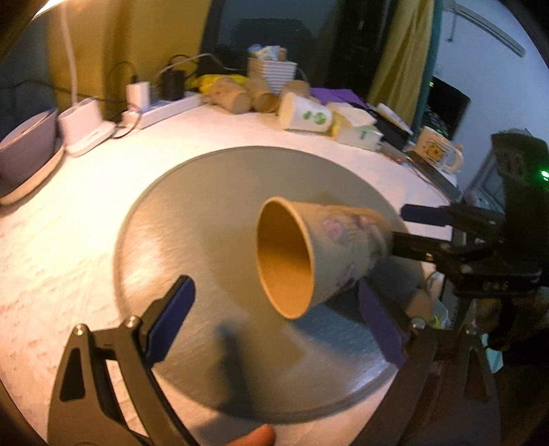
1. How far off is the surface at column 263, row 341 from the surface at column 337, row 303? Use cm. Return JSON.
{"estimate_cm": 6.4}
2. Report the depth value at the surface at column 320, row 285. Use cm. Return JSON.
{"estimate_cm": 9.9}
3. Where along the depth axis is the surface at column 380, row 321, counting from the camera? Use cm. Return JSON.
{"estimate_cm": 7.9}
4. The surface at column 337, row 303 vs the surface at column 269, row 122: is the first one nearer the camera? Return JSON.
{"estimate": true}
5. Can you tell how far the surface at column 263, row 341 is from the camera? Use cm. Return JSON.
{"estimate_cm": 12.2}
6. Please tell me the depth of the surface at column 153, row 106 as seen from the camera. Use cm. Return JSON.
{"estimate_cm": 31.8}
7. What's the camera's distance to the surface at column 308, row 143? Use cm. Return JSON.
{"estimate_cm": 33.6}
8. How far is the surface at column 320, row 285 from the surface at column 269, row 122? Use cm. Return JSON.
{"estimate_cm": 35.8}
